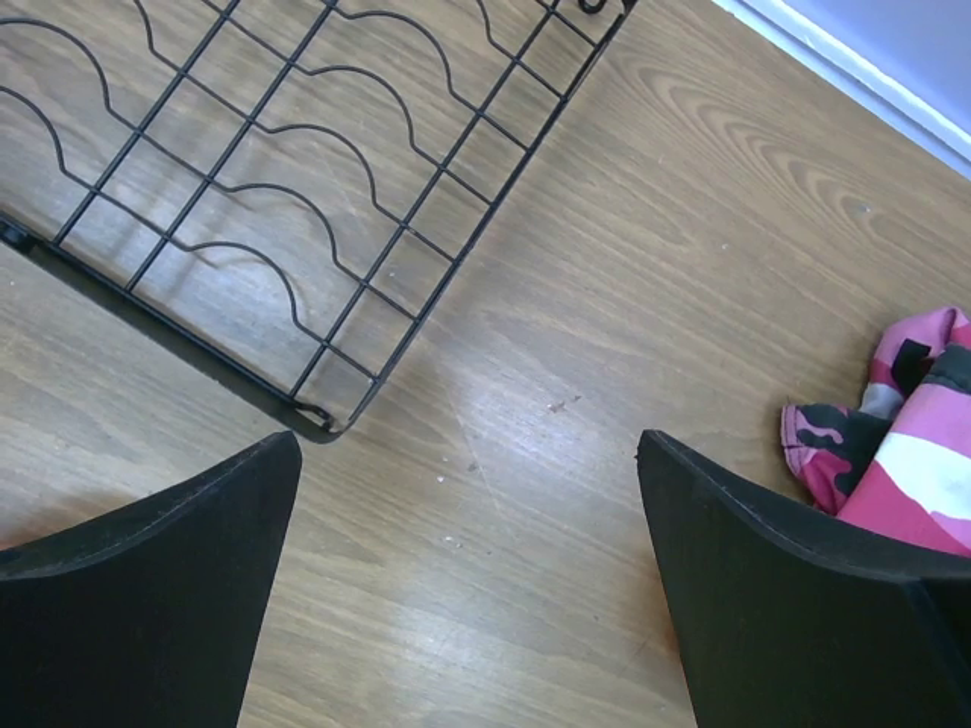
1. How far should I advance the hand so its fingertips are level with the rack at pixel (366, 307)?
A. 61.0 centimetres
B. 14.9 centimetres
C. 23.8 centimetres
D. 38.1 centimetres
B
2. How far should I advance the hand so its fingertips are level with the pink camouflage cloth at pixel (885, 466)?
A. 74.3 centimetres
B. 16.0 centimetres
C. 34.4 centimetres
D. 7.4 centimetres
D
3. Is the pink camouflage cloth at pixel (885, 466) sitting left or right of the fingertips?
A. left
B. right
B
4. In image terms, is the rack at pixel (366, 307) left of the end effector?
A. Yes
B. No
A
